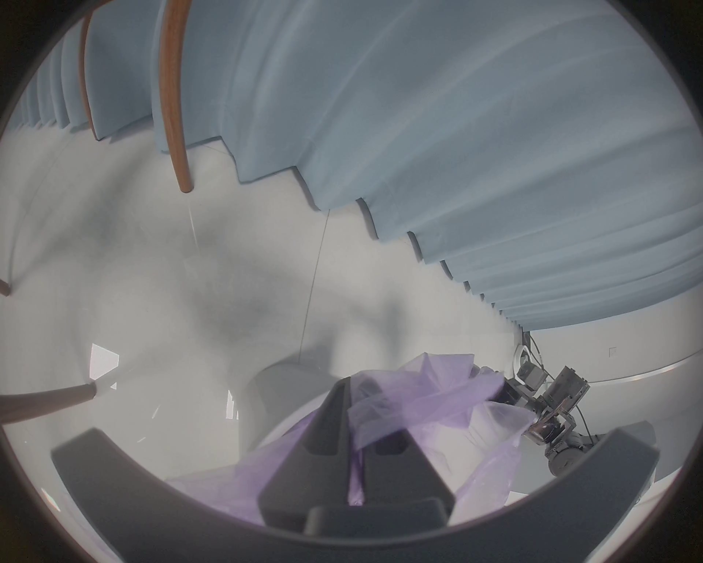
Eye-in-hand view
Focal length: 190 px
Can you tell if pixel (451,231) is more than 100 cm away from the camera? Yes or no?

no

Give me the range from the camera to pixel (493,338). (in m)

0.951 m

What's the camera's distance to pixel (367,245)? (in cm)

51.0 cm

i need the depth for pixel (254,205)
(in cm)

35.8 cm

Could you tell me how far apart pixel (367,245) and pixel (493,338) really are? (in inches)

40.1 in

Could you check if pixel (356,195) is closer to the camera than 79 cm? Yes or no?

yes

